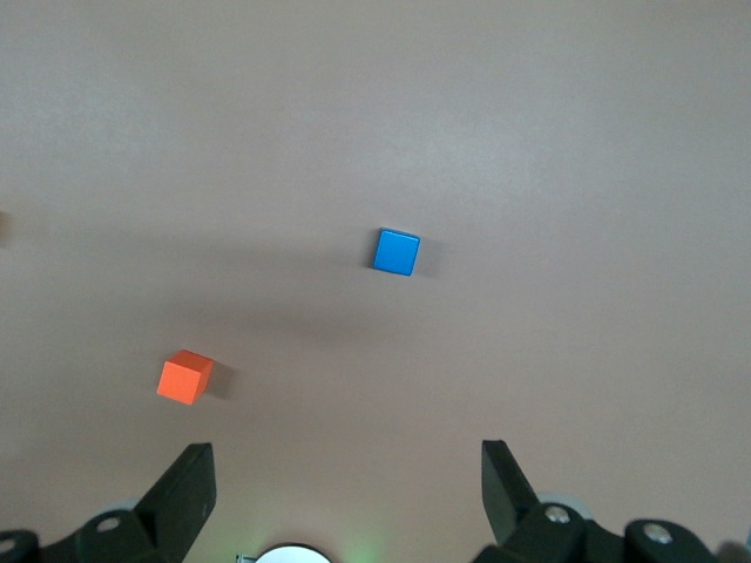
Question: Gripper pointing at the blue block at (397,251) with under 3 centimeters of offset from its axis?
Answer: No.

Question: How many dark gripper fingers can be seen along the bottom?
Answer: Two fingers

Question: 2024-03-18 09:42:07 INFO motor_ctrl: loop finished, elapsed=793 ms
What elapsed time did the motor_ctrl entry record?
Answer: The entry recorded an elapsed time of 793 ms.

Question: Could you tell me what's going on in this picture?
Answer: Two small coloured blocks sit apart on a plain greyish surface, with the dark fingers of a gripper reaching in from the bottom edge.

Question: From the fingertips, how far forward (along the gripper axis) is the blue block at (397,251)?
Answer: 41.6 centimeters.

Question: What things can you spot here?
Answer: An orange block, a blue block, dark gripper fingers and a round white object

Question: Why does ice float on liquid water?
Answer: Ice floats because water expands as it freezes, making it less dense than the liquid.

